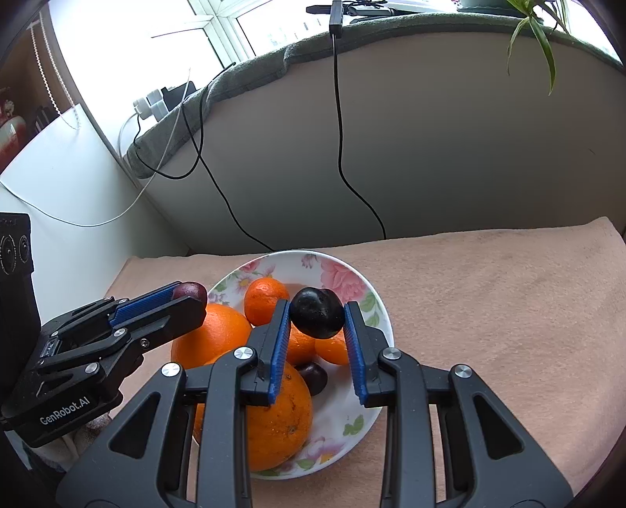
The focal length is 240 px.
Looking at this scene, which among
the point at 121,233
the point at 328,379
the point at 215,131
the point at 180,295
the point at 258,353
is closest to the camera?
the point at 258,353

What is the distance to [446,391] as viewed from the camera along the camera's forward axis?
6.1 cm

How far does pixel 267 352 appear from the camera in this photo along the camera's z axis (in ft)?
0.26

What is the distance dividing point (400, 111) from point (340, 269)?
206 mm

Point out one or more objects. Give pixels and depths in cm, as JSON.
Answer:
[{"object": "black plum", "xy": [318, 313], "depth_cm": 10.6}]

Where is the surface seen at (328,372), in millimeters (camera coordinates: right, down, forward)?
(9, 86, 147)

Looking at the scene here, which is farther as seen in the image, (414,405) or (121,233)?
(121,233)

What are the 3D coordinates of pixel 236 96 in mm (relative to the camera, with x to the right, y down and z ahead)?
(-104, -199, 262)

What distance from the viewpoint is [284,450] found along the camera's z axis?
0.08 meters

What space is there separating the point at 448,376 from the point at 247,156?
0.35 metres

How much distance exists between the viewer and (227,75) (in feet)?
0.79

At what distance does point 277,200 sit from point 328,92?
0.19 meters

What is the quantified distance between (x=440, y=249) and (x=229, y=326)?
6.87 inches

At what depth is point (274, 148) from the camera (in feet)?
1.03

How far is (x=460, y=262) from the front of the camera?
0.17 m

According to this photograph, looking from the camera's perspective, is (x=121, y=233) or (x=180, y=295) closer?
(x=180, y=295)

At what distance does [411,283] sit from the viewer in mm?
177

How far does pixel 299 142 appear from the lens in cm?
30.1
